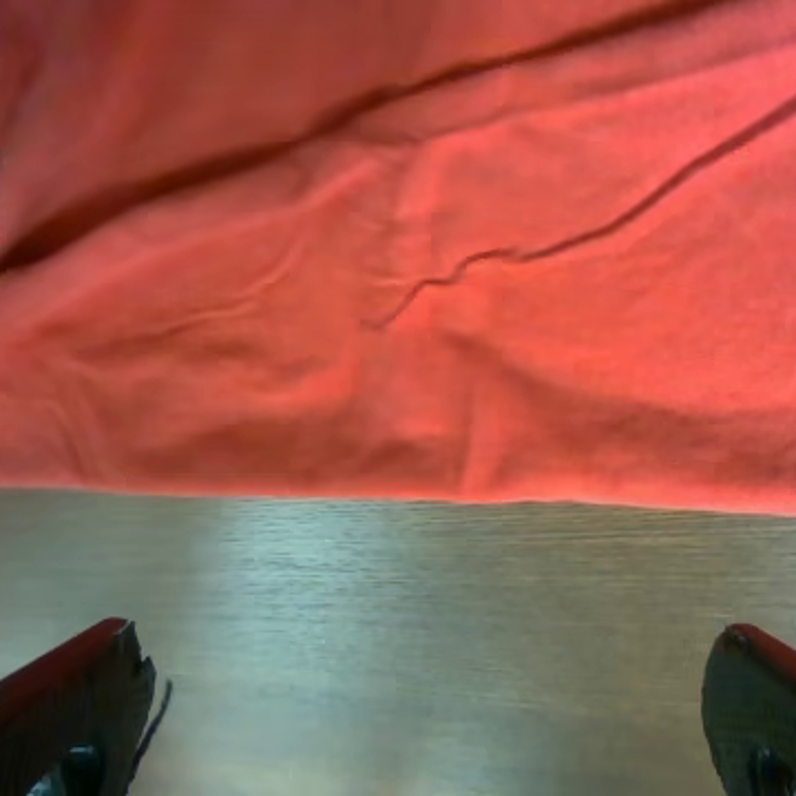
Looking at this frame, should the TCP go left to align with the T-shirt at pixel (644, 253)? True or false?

False.

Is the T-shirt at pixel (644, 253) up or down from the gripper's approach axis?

Up.

